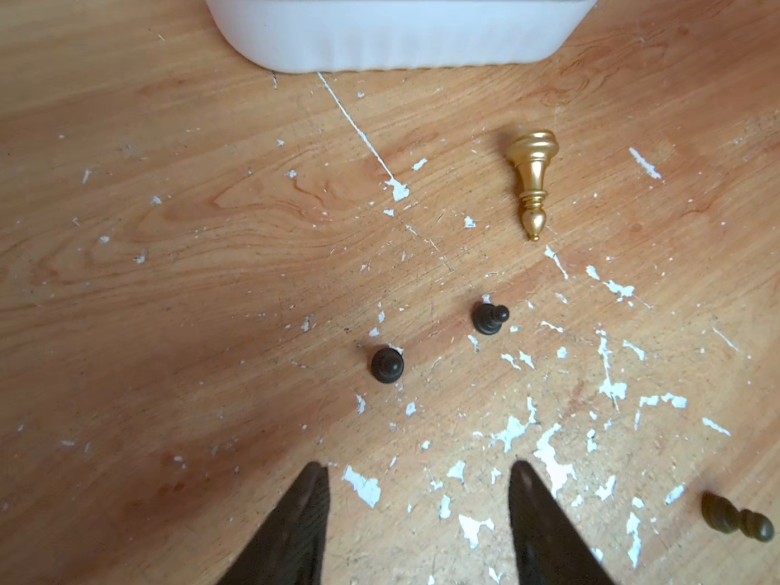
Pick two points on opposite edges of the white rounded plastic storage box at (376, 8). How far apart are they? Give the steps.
Physical size ≈ 20.1 cm
Edges: (209, 8), (591, 8)
Apparent size = 591 - 209 = 382 px
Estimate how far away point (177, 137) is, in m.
0.19
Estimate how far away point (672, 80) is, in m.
0.29
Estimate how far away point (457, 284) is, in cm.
20.5
